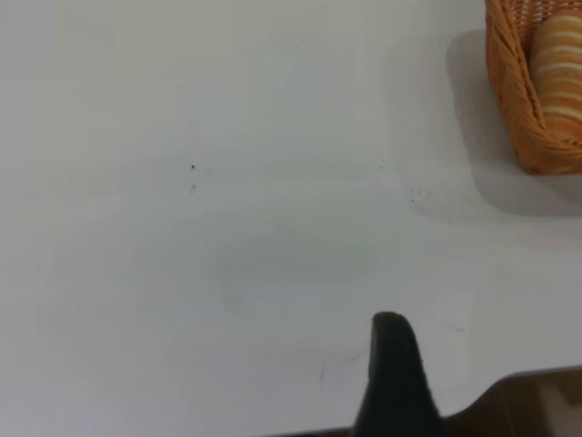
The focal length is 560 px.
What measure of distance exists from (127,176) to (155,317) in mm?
132

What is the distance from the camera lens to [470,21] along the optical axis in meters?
0.56

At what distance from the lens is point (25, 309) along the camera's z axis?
0.44 metres

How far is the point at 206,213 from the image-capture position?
1.558 ft

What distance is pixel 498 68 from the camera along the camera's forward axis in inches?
18.47

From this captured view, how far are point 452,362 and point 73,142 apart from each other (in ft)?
1.23

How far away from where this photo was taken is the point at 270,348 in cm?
42.6

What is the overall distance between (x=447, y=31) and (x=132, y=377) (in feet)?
1.42

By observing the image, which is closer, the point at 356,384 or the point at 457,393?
the point at 356,384

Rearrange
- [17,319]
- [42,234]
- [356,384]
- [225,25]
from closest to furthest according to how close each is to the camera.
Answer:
[356,384], [17,319], [42,234], [225,25]

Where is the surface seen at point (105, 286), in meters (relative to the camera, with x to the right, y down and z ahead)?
(-0.153, 0.049, 0.448)

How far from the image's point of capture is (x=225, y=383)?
415 mm

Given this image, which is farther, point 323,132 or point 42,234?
point 323,132

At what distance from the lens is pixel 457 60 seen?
54.3 centimetres

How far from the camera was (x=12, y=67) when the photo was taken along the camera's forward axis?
54.1 centimetres

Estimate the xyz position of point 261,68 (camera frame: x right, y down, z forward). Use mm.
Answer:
(-34, -151, 540)

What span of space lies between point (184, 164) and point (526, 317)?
12.25 inches

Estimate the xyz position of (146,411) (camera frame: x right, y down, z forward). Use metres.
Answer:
(-0.109, 0.136, 0.408)

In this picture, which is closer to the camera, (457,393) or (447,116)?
(457,393)

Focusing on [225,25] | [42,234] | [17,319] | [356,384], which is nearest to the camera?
[356,384]

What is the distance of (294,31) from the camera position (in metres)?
0.56

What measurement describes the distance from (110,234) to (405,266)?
245mm

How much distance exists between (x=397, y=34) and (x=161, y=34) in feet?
0.77
